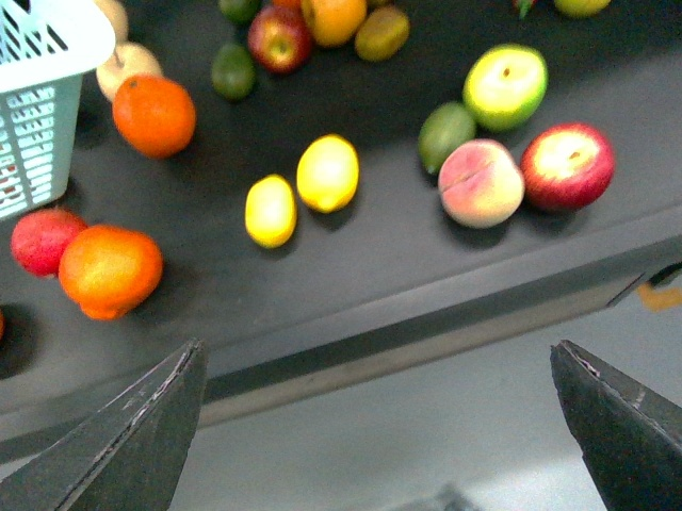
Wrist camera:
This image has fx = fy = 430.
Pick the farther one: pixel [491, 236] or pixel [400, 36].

Pixel [400, 36].

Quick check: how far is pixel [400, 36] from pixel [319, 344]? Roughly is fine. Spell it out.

Thirty-eight centimetres.

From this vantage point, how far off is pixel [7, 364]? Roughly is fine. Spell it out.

Forty-five centimetres.

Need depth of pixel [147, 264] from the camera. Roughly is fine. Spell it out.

Forty-two centimetres.

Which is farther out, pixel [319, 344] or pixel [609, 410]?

Pixel [319, 344].

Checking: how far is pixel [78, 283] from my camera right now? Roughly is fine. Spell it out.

Thirty-nine centimetres.

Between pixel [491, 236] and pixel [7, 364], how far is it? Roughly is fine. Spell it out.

Fifty-three centimetres.

